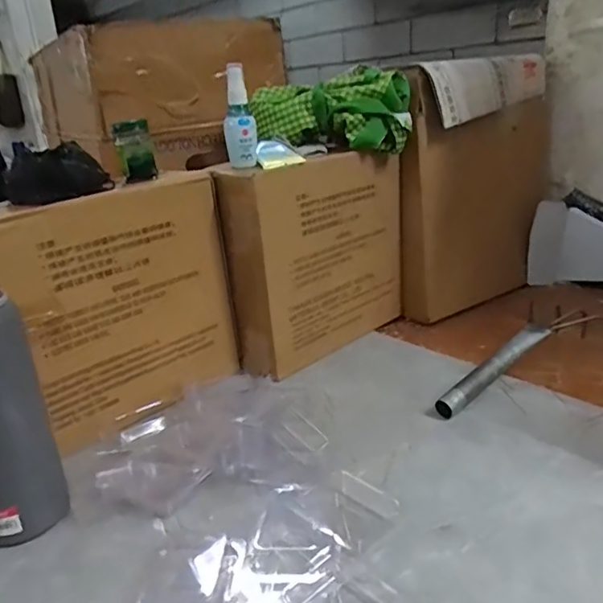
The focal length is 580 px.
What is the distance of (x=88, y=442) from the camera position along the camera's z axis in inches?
25.99

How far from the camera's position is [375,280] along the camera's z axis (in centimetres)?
88.7

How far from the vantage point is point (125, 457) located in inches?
22.85

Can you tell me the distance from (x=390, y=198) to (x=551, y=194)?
15.59 inches

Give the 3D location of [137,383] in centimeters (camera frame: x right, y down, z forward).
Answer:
(-19.9, 10.0, 69.6)

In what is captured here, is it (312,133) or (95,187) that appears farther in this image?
(312,133)

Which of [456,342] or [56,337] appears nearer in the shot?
[56,337]

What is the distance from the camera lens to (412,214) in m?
0.88

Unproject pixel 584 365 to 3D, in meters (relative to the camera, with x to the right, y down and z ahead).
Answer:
(0.378, 0.085, 0.767)

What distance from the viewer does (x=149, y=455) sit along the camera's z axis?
0.58 m

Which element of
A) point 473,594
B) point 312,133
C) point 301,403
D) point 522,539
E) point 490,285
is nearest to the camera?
point 473,594

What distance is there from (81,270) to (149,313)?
10.2cm

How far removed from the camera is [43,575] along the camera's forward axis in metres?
0.49

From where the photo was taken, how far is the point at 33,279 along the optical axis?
0.57 m

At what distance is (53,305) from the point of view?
59.8 cm

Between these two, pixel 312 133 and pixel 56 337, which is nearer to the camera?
pixel 56 337

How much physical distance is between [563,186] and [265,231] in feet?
2.14

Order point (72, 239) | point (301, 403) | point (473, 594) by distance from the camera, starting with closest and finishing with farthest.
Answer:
point (473, 594)
point (72, 239)
point (301, 403)

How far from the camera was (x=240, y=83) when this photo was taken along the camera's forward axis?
70.4 cm

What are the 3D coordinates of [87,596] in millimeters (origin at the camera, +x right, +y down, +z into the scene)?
(-170, 234, 458)

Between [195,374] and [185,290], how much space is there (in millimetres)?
111

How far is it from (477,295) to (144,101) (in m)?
0.64

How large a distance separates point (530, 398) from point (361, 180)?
0.36 metres
